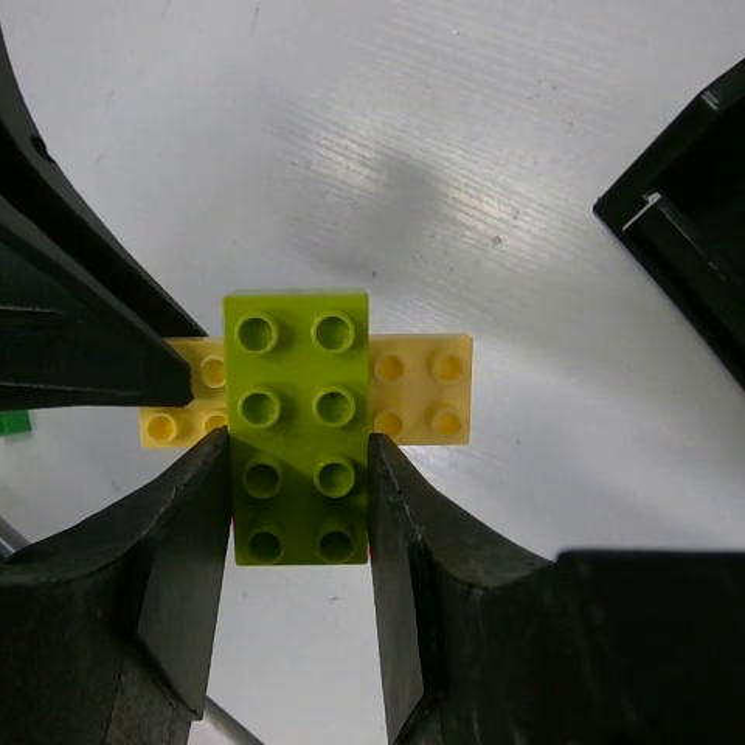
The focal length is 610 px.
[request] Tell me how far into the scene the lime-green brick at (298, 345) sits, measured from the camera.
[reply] About 5.6 inches
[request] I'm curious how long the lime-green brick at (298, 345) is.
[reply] About 2.6 inches
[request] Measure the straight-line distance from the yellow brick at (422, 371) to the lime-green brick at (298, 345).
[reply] About 1.6 inches
